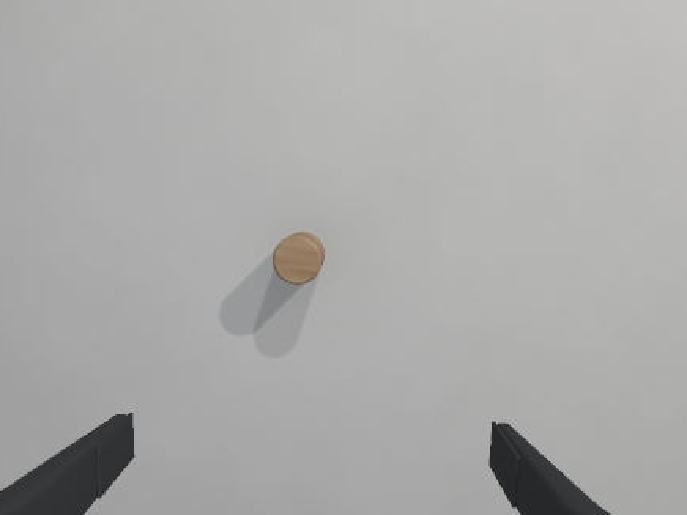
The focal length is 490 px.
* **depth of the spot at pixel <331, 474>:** 10.6 inches
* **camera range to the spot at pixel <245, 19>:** 9.5 inches
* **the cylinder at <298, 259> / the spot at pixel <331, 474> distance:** 5.0 inches
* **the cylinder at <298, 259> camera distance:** 9.0 inches
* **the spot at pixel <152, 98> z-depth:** 9.7 inches
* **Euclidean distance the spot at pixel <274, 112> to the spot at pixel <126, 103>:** 2.9 inches
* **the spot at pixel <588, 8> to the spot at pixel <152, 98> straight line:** 8.5 inches
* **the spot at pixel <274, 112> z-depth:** 9.7 inches
